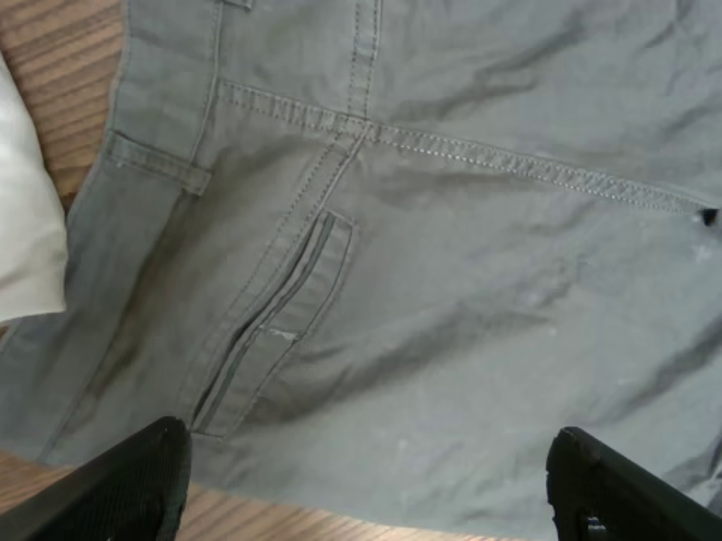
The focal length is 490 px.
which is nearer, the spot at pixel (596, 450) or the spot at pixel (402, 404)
the spot at pixel (596, 450)

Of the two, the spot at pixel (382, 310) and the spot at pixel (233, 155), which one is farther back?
the spot at pixel (382, 310)

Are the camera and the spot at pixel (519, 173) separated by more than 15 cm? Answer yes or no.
yes

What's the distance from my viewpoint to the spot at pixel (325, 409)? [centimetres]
26.9 cm

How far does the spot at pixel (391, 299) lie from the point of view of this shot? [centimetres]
25.9 cm

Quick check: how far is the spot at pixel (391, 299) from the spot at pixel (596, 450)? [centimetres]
18.3 cm

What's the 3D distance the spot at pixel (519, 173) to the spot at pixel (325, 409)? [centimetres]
16.4 cm

